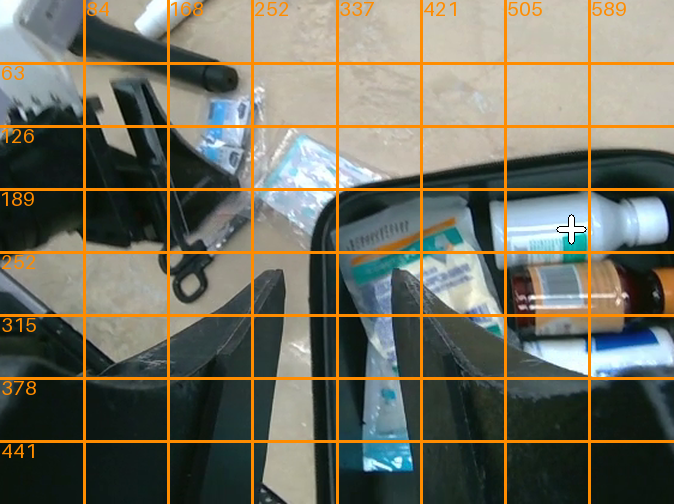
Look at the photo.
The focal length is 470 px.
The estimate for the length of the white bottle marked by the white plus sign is 4 inches.
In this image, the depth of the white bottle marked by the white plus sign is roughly 11 inches.
